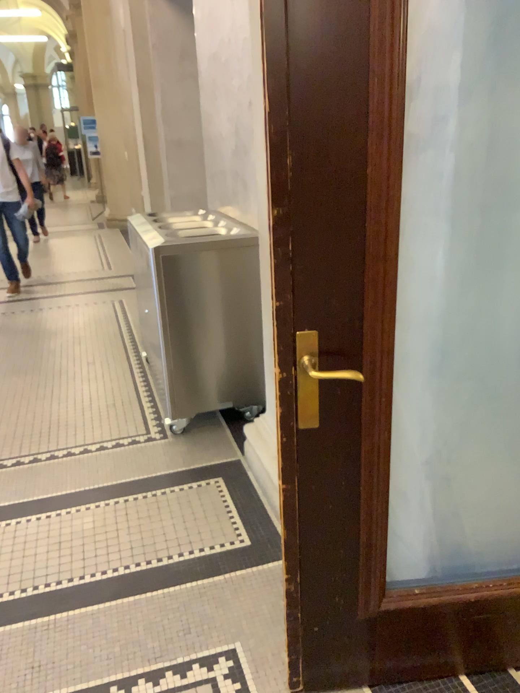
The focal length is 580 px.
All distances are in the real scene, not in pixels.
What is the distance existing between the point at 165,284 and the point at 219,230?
16.9 inches

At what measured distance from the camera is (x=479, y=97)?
1343 millimetres

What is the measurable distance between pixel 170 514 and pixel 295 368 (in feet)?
4.61

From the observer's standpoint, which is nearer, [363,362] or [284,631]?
[363,362]

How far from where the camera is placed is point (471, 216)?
4.70 ft

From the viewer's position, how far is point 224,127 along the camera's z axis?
3.29 m

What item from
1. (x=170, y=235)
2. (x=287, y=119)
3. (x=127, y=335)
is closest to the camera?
(x=287, y=119)

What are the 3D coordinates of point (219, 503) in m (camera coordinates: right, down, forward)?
(-0.18, 0.68, 2.49)

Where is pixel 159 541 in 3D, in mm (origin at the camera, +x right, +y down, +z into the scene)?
(-396, 770, 2273)

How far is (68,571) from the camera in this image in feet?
7.00

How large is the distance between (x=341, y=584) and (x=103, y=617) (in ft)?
2.89

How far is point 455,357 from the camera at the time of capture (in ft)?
5.14

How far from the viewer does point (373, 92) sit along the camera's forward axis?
110cm

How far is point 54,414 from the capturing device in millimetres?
3338

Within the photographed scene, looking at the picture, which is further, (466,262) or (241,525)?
(241,525)

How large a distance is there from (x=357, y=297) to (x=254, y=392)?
172 centimetres

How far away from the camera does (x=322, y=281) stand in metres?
1.23

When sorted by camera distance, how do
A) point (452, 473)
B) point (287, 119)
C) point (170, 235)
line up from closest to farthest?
point (287, 119)
point (452, 473)
point (170, 235)

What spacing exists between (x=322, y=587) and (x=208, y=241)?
1.72 meters

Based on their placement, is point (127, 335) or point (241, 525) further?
point (127, 335)

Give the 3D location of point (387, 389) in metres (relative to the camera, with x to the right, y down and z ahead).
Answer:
(0.29, 0.10, 1.33)

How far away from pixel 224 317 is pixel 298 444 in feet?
5.34

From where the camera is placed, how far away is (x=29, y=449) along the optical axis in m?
2.96
